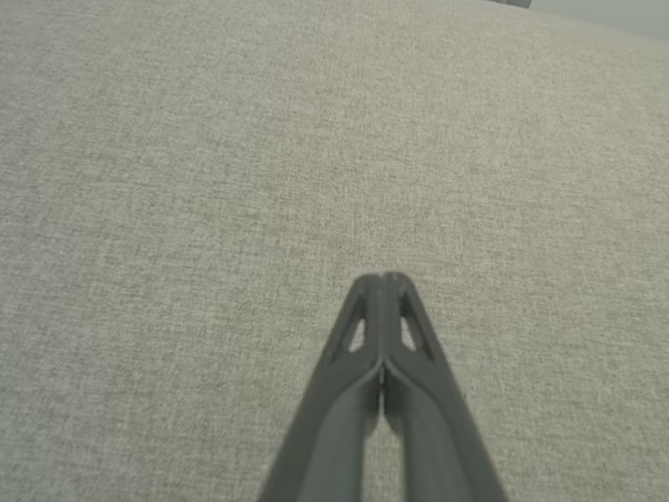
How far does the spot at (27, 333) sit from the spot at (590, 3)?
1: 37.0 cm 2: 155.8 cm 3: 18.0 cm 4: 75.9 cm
4
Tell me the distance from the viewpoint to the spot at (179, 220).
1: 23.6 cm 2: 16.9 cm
2
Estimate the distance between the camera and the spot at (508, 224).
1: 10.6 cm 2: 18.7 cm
2
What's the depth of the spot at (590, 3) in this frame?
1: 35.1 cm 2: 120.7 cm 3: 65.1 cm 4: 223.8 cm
3
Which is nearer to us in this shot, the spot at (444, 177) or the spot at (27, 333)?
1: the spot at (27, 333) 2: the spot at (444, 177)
1
